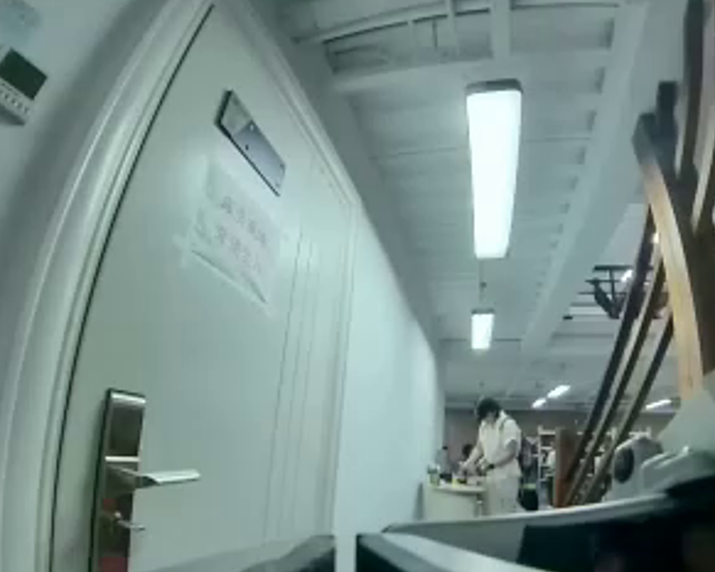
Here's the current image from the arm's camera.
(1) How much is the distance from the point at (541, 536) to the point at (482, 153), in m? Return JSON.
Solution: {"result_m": 1.588}
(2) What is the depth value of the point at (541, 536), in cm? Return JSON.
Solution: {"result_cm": 9.4}
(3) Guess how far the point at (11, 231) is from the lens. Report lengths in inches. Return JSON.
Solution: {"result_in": 14.0}
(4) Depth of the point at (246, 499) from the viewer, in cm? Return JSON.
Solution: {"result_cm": 73.3}
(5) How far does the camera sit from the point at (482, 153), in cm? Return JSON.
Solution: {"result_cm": 148.4}
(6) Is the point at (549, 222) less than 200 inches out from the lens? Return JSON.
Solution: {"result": true}
